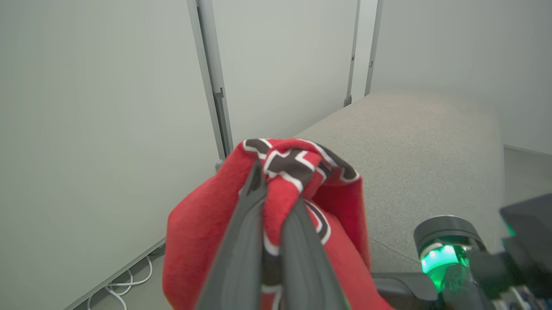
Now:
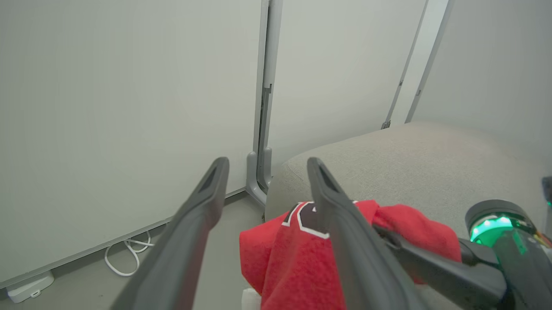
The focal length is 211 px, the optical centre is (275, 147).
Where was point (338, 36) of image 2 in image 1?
[280, 24]
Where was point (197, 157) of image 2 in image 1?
[160, 182]
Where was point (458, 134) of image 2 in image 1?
[413, 98]
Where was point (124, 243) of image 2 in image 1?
[105, 289]
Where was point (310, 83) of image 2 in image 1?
[262, 77]
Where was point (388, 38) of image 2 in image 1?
[331, 16]
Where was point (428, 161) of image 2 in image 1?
[388, 134]
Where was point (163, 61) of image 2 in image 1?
[90, 92]
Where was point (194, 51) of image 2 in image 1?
[123, 72]
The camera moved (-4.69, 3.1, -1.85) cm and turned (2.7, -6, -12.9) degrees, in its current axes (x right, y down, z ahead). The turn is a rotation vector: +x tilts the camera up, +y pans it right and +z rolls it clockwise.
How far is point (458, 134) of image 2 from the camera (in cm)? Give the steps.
Match in image 1: (413, 98)
Lens distortion: small
With the camera's turn undone = (413, 98) rotated by (-2.7, 6, 12.9) degrees = (453, 142)
Shift in y = 142 - 134 = 8 px, too small to triangulate
Estimated depth ≈ 85.1 cm
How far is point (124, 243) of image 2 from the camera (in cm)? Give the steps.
Match in image 1: (105, 289)
Lens distortion: too large to triangulate
Estimated depth ≈ 68.4 cm
